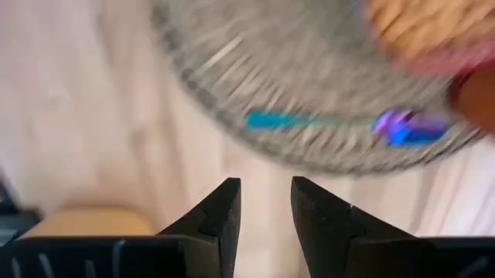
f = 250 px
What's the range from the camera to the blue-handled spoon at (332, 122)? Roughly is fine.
9 in

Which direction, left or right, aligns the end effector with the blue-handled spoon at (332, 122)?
right

